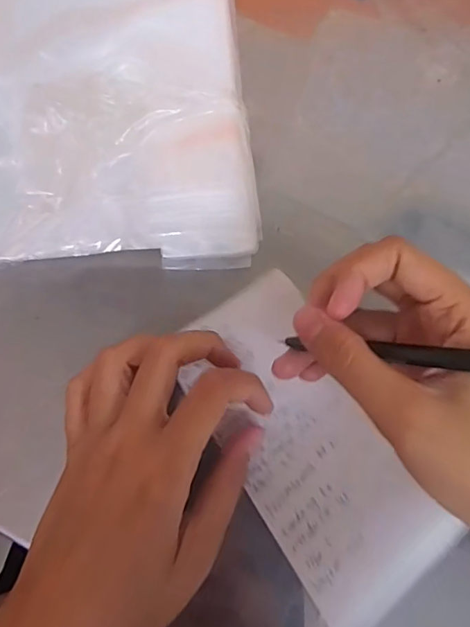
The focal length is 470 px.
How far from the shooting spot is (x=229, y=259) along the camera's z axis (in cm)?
25.8

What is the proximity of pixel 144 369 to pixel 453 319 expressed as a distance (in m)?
0.133

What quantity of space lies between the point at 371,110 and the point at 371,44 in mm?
61

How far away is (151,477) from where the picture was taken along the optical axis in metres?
0.205

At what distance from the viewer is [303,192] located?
28.5 centimetres

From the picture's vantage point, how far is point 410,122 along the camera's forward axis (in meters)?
0.302

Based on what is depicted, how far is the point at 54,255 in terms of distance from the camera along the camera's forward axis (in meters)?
0.255

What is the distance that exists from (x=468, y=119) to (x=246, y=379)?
0.241m

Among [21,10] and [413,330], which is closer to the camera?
[413,330]

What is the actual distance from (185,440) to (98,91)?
198 millimetres

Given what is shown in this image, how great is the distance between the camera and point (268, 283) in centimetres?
26.9

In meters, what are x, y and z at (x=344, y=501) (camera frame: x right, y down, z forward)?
(0.049, 0.080, 0.240)

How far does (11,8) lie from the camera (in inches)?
10.40

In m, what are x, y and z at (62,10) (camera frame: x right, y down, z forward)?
(-0.113, -0.199, 0.264)

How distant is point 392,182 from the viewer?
29.0 cm

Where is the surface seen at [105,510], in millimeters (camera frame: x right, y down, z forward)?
(-51, 73, 208)

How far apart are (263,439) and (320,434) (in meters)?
0.029

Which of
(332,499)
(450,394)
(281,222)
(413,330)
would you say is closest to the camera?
(450,394)

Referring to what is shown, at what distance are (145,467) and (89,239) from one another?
12.2 cm

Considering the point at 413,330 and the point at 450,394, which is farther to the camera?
the point at 413,330

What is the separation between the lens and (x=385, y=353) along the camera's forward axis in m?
0.192

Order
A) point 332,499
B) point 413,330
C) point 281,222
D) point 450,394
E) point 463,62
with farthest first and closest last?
point 463,62 > point 281,222 > point 332,499 > point 413,330 > point 450,394

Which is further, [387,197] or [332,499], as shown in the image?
[387,197]
